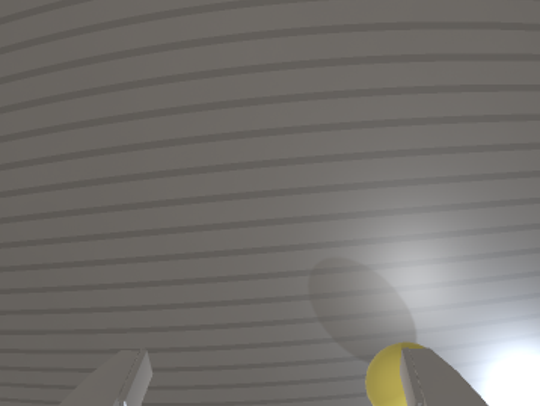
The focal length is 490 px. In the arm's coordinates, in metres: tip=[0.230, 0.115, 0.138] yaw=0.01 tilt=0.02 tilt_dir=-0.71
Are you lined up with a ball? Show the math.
Ball: at (388, 382)
Spot straight below the gripper: (281, 230)
Error right in the image ≈ 0.046 m
Error up in the image ≈ -0.063 m
Image right, in the arm's axes = (cos(yaw), sin(yaw)) = (cos(0.01), sin(0.01)) = (1.000, 0.010)
Image up, in the arm's axes = (-sin(yaw), cos(yaw)) = (-0.010, 1.000)
Move = error right · image right + error up · image up = 0.046 · (1.000, 0.010) + (-0.063) · (-0.010, 1.000) = (0.047, -0.063) m
Target = tip + move = (0.230, 0.115) + (0.047, -0.063) = (0.277, 0.052) m
Length of the move = √(0.047² + (-0.063)²) = 0.079 m
Lined up (within 0.02 m)? 0.079 ≥ 0.02, so no
